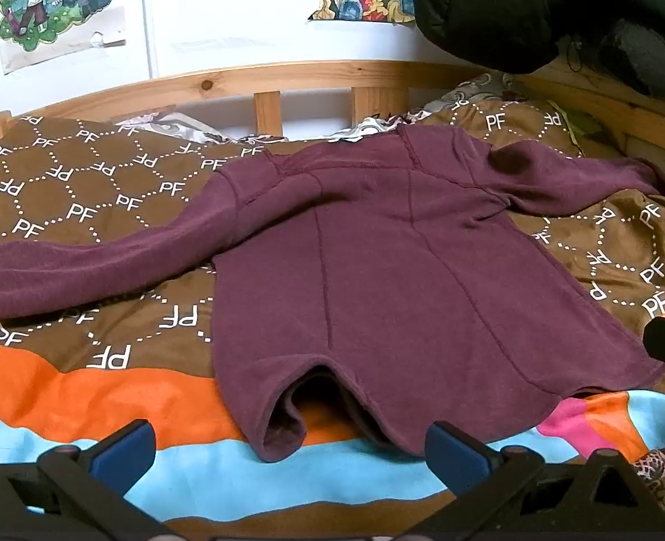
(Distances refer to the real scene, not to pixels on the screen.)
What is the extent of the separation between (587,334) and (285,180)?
37.9 centimetres

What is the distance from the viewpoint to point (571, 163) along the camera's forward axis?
51.5cm

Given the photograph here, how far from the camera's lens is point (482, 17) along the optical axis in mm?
516

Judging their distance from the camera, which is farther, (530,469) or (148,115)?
(148,115)

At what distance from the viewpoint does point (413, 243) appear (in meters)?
0.465

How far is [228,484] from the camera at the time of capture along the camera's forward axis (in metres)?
0.207

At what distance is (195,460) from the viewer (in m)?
0.222

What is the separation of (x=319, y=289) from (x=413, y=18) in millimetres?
717

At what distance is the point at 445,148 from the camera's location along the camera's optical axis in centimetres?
59.7

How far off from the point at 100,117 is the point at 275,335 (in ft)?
1.903

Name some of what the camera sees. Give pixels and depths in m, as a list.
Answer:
- wooden bed rail (229, 82): 0.690 m
- patterned blanket (70, 381): 0.263 m

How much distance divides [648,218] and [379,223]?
330 millimetres

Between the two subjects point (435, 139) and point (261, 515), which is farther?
point (435, 139)

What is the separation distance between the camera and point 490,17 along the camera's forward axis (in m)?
0.512

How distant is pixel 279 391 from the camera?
21.3cm

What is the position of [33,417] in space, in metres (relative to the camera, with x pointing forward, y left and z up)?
(0.222, 0.203, -0.096)

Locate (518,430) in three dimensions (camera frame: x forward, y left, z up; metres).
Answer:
(0.231, -0.118, -0.095)

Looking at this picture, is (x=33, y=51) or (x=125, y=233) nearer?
(x=125, y=233)
